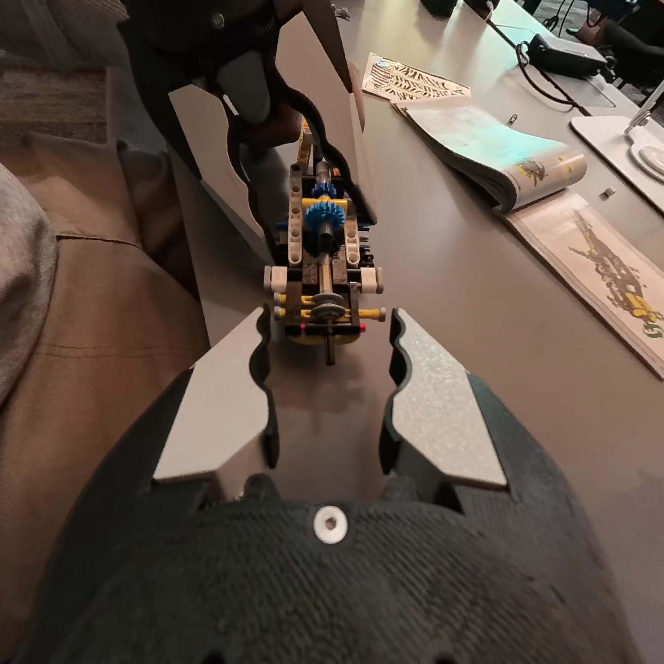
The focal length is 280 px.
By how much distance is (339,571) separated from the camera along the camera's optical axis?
0.145 ft

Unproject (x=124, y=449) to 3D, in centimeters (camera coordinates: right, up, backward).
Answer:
(-5.0, -2.8, -6.7)

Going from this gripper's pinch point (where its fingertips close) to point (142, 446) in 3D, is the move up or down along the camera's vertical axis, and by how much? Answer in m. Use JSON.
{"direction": "down", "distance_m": 0.042}

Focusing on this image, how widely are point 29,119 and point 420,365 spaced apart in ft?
5.98

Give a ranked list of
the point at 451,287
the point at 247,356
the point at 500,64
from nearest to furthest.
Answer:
1. the point at 247,356
2. the point at 451,287
3. the point at 500,64

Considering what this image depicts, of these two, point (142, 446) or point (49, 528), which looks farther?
point (49, 528)

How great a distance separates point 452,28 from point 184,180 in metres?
0.57

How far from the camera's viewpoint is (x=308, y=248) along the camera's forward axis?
0.522 feet

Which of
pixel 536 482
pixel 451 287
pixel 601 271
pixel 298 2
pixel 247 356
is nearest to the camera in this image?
pixel 536 482

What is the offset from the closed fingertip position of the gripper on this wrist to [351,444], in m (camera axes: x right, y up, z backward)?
(0.011, -0.077, -0.003)

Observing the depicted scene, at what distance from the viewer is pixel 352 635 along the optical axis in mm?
38

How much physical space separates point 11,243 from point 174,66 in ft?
0.41

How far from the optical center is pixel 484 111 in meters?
0.36

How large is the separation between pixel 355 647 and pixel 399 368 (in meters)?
0.08

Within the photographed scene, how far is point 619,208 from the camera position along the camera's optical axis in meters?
0.33

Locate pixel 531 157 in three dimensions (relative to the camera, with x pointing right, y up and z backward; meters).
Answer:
(0.199, 0.175, -0.278)

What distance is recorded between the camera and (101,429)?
16.7 cm

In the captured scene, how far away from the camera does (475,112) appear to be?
0.35 metres

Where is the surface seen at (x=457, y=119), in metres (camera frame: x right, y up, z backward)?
(0.150, 0.254, -0.333)

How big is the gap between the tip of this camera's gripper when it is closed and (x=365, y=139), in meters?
0.23

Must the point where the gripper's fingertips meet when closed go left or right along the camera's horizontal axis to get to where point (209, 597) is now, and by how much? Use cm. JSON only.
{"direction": "left", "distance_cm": 1.8}

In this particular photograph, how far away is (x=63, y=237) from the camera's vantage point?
0.19 m

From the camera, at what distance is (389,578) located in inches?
1.72

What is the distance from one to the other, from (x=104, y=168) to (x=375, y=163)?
24.2cm

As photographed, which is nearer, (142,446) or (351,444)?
(142,446)

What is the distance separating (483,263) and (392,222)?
8.7 centimetres

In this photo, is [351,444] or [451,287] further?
[451,287]
